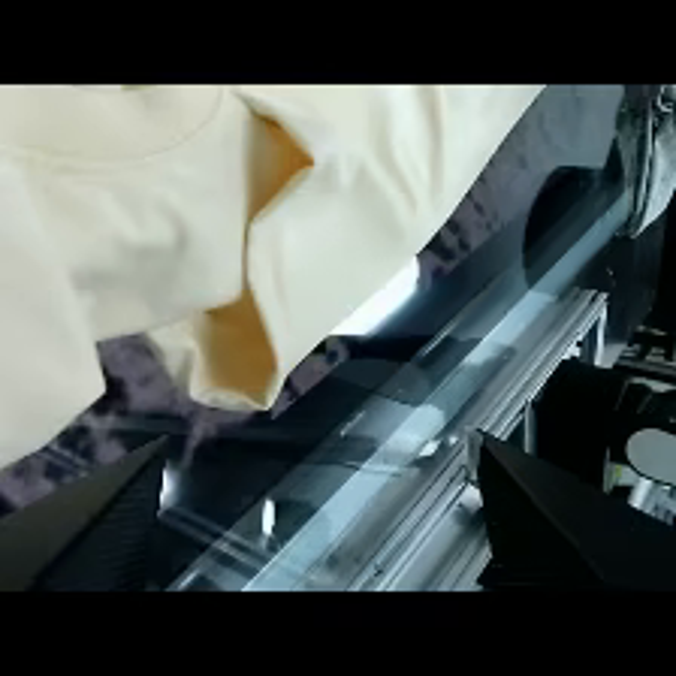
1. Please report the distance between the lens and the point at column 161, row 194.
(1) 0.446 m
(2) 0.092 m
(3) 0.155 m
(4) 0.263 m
(4) 0.263 m
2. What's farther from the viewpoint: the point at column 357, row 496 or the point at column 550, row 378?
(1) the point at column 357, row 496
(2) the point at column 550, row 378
(2) the point at column 550, row 378
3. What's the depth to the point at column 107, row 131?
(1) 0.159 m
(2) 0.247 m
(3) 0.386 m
(2) 0.247 m
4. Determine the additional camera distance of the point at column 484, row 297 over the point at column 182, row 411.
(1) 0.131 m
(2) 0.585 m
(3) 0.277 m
(3) 0.277 m
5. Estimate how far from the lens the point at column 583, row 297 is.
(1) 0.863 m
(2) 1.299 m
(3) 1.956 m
(1) 0.863 m
